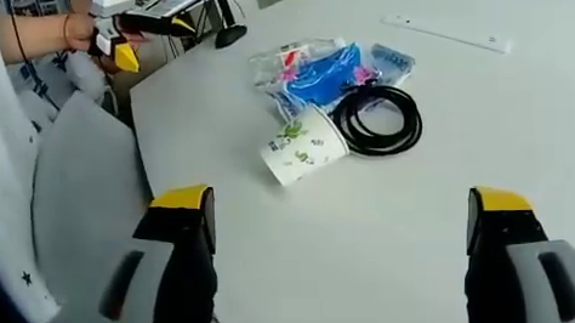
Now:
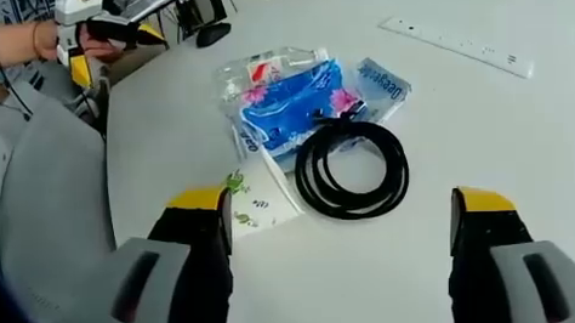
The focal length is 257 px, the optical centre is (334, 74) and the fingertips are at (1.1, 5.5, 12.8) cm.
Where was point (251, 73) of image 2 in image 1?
[284, 59]
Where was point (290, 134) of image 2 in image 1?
[323, 102]
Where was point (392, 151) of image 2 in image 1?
[406, 105]
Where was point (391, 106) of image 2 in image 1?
[400, 75]
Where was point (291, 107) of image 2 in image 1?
[325, 79]
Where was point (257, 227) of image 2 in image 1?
[313, 164]
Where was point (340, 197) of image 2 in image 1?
[372, 140]
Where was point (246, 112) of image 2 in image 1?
[289, 85]
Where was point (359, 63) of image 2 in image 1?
[370, 48]
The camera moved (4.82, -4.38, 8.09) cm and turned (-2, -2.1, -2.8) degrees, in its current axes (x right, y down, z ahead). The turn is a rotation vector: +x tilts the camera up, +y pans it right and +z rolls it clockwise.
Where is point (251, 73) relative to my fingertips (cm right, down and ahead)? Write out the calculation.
Same point in image 1: (284, 59)
Lens distortion: small
Corrected for the turn = (284, 59) rotated by (2, 2.1, 2.8) degrees = (295, 48)
Shift in x = 295 - 251 = 44 px
Pixels from centre = 295 - 334 = -39 px
Depth = (focal length × move right - pixels from centre × move ahead) / shift = (257 × 4.82 - (-39) × 8.09) / 44 = (1238.74 - (-315.51)) / 44 = 1554.25 / 44 = 35.3 cm
Right of the camera ≈ -11.8 cm
Down from the camera ≈ -0.2 cm
Offset = (right, down, depth) - fingertips = (-11.8, -0.2, 35.3) - (1.1, 5.5, 12.8) = (-12.9, -5.7, 22.5) cm
Is that point where the fingertips would close? no
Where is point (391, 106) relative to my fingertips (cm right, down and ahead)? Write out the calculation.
Same point in image 1: (400, 75)
Lens distortion: small
Corrected for the turn = (400, 75) rotated by (2, 2.1, 2.8) degrees = (410, 69)
Shift in y = 69 - 106 = -37 px
Pixels from centre = 69 - 74 = -5 px
Depth = (focal length × move down - pixels from centre × move ahead) / shift = (257 × (-4.38) - (-5) × 8.09) / (-37) = (-1125.66 - (-40.45)) / (-37) = -1085.21 / (-37) = 29.3 cm
Right of the camera = (x - centre x) × depth / focal length = (391 - 334) × 29.3 / 257 = 6.5 cm
Down from the camera = (y - centre y) × depth / focal length = (106 - 74) × 29.3 / 257 = 3.6 cm
Offset = (right, down, depth) - fingertips = (6.5, 3.6, 29.3) - (1.1, 5.5, 12.8) = (5.4, -1.9, 16.5) cm
Is that point where the fingertips would close? no
